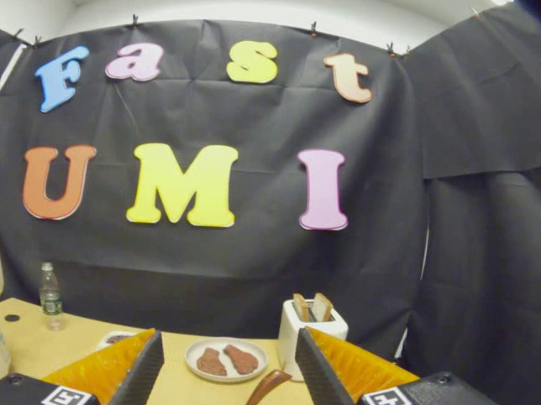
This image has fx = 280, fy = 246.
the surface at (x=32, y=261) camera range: 64.0 cm.
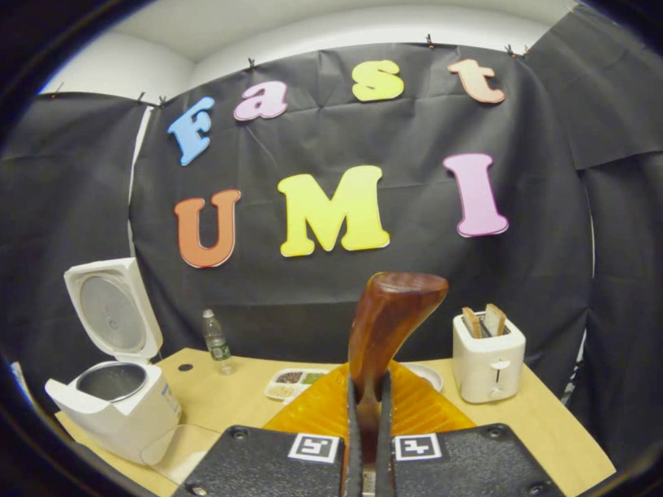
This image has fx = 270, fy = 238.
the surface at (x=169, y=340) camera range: 90.9 cm.
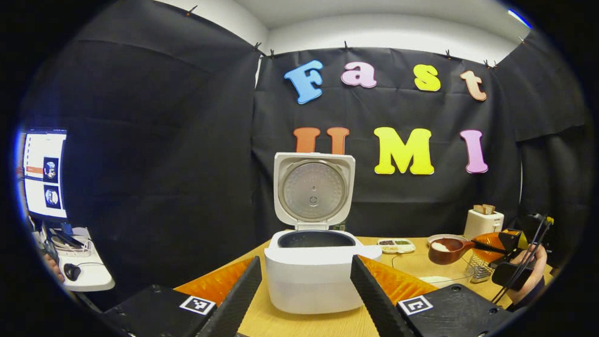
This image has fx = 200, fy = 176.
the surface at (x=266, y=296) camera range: 36.2 cm.
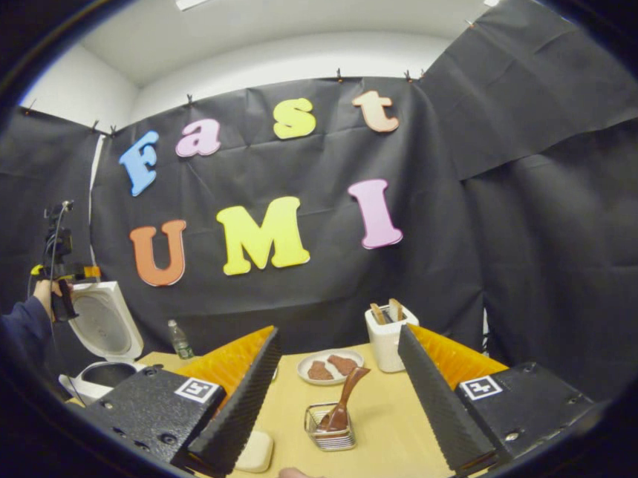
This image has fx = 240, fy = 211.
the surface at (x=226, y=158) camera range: 92.3 cm.
